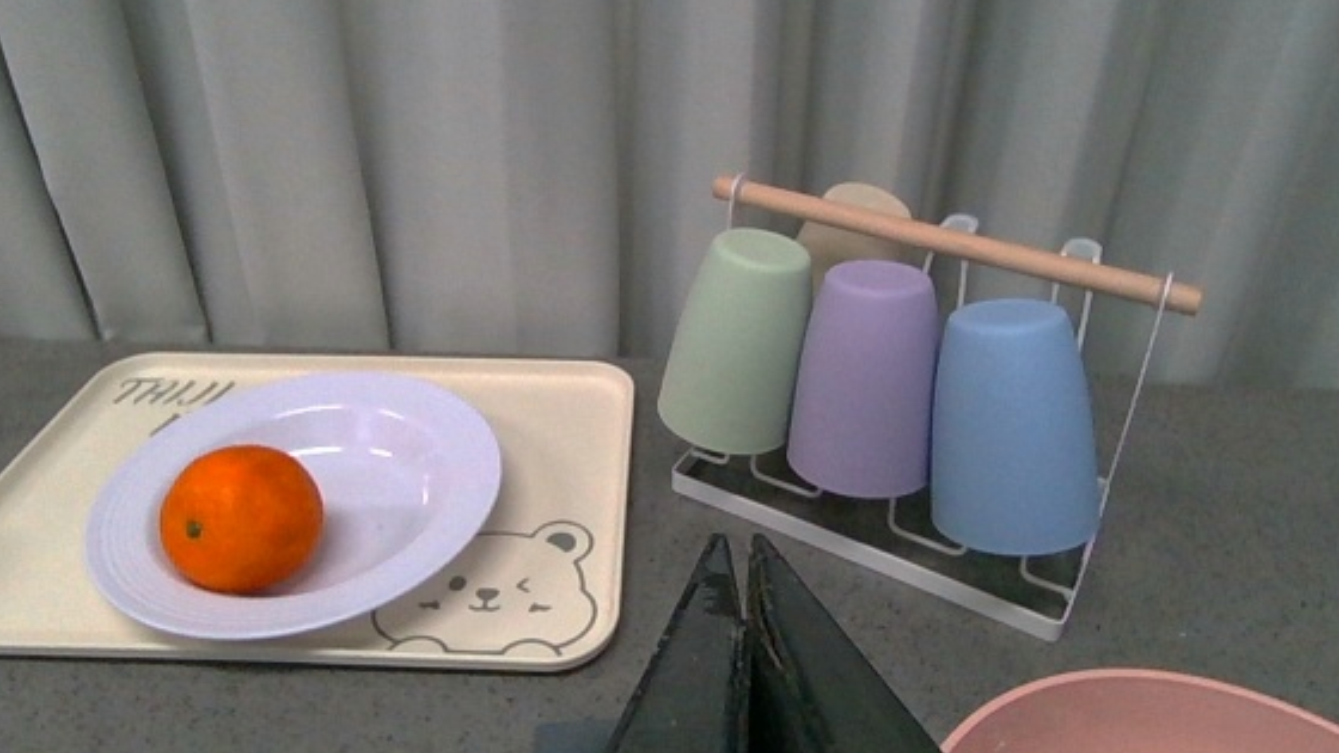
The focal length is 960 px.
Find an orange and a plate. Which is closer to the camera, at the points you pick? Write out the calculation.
Orange: pixel (242, 512), depth ≈ 46.0 cm
Plate: pixel (402, 457), depth ≈ 59.9 cm
Compare the depths: 46.0 < 59.9
Closer to the camera: orange
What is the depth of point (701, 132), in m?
0.642
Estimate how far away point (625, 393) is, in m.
0.669
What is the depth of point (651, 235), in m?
0.693
